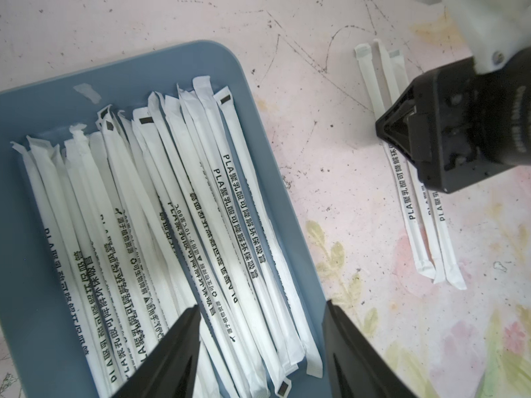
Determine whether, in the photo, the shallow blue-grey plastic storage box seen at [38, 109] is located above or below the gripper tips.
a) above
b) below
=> a
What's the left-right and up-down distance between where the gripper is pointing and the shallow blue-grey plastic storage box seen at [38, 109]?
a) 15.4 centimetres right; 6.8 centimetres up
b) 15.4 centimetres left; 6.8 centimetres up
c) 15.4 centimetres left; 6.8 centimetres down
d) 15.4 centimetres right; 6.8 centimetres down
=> b
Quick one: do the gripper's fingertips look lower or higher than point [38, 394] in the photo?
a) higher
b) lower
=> a
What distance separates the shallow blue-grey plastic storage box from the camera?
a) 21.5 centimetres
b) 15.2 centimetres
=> b
